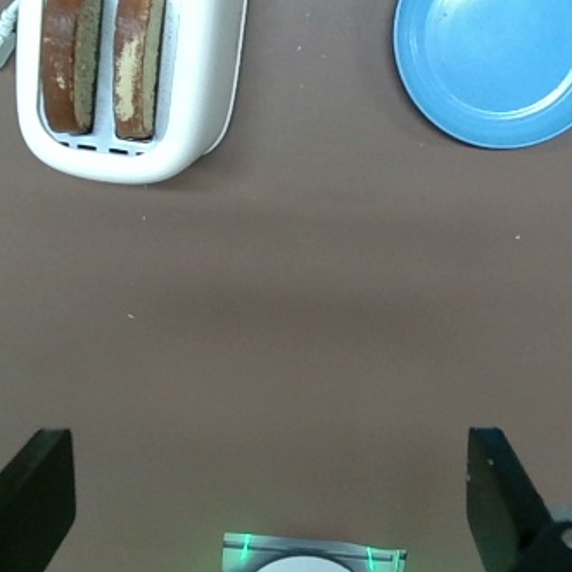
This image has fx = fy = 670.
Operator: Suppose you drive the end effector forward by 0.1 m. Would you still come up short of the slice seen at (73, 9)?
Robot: yes
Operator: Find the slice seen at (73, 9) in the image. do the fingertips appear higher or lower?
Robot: lower
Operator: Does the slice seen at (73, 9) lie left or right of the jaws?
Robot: left
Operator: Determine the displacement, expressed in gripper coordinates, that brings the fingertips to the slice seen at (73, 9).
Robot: left 0.132 m, up 0.147 m and forward 0.241 m
